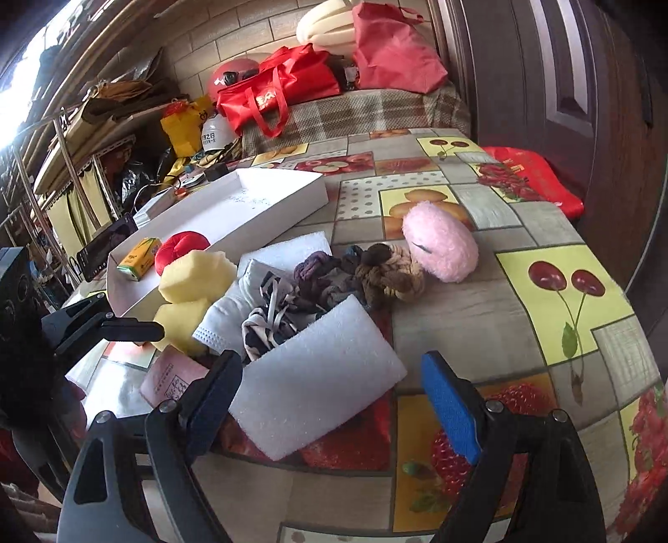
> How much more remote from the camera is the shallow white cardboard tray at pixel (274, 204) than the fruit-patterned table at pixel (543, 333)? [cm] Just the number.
14.2
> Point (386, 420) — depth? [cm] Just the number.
12.7
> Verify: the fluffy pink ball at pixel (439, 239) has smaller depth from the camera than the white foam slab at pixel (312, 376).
Nope
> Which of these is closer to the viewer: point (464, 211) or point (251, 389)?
point (251, 389)
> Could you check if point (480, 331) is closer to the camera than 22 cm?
Yep
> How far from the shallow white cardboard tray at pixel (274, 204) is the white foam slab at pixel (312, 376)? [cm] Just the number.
21.0
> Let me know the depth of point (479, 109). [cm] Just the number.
52.9
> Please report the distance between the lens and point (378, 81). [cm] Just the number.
56.6
